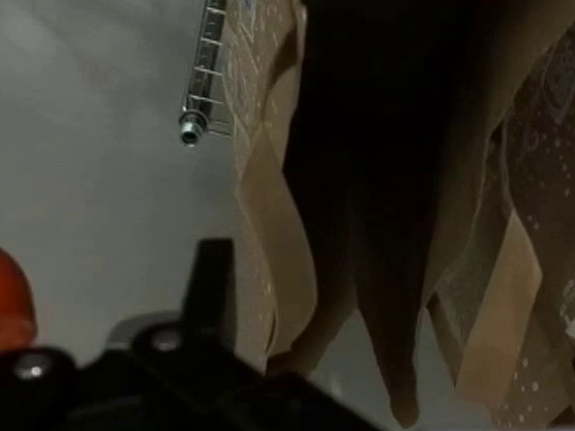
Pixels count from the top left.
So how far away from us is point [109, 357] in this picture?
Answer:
12.1 centimeters or so.
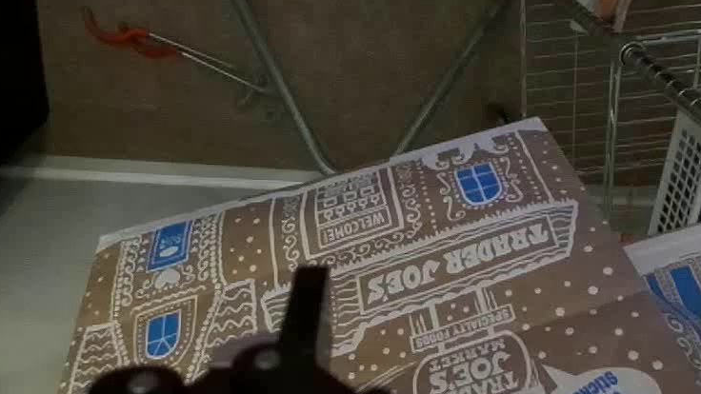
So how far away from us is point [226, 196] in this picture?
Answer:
150.7 centimeters or so.
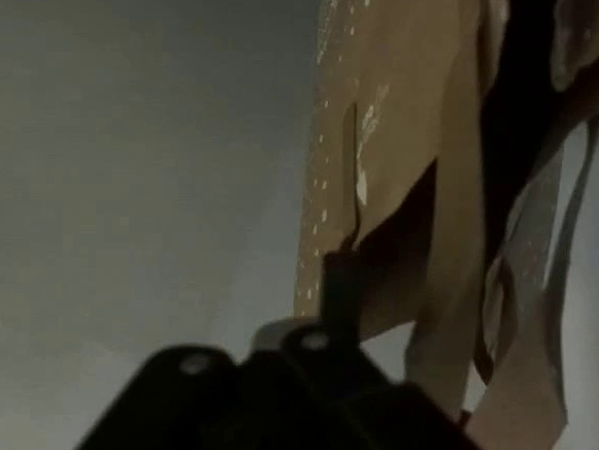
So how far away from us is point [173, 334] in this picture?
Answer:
51.4 centimeters or so.
